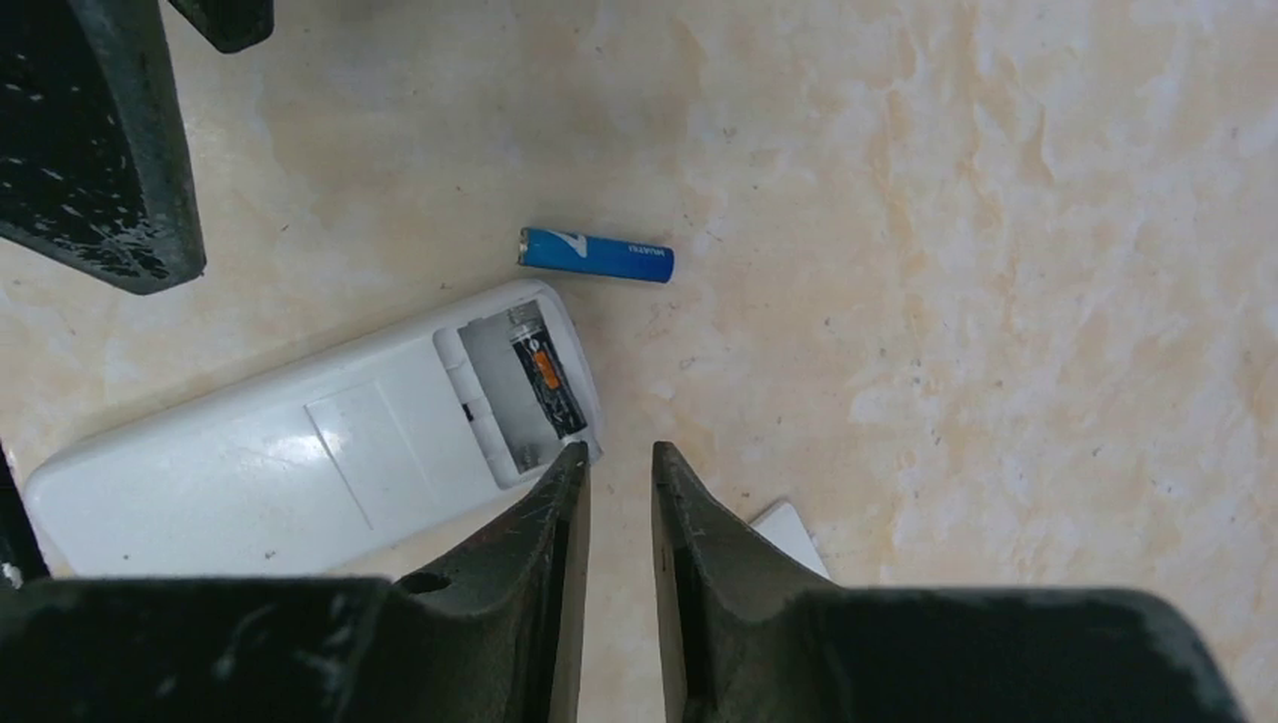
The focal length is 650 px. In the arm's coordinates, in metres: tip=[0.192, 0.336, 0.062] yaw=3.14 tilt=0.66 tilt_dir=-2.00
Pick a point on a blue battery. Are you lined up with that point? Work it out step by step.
Blue battery: at (552, 249)
Going straight down, the gripper lands at: (586, 408)
Error right in the picture: about -0.007 m
Error up in the picture: about 0.043 m
Picture right, in the arm's axes = (cos(yaw), sin(yaw)) = (cos(3.14), sin(3.14)) = (-1.000, 0.002)
Picture up, in the arm's axes = (-sin(yaw), cos(yaw)) = (-0.002, -1.000)
Move = error right * picture right + error up * picture up = -0.007 * (-1.000, 0.002) + 0.043 * (-0.002, -1.000) = (0.007, -0.043) m
Target = tip + move = (0.192, 0.336) + (0.007, -0.043) = (0.199, 0.293) m
Distance to move = sqrt(0.007^2 + (-0.043)^2) = 0.044 m
Lined up (within 0.02 m)? 0.044 >= 0.02, so no
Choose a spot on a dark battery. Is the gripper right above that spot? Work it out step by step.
Dark battery: at (529, 338)
Going straight down, the gripper lands at: (586, 408)
Error right in the picture: about -0.014 m
Error up in the picture: about 0.020 m
Picture right, in the arm's axes = (cos(yaw), sin(yaw)) = (cos(3.14), sin(3.14)) = (-1.000, 0.002)
Picture up, in the arm's axes = (-sin(yaw), cos(yaw)) = (-0.002, -1.000)
Move = error right * picture right + error up * picture up = -0.014 * (-1.000, 0.002) + 0.020 * (-0.002, -1.000) = (0.014, -0.020) m
Target = tip + move = (0.192, 0.336) + (0.014, -0.020) = (0.206, 0.316) m
Distance to move = sqrt(0.014^2 + (-0.020)^2) = 0.024 m
Lined up (within 0.02 m)? 0.024 >= 0.02, so no
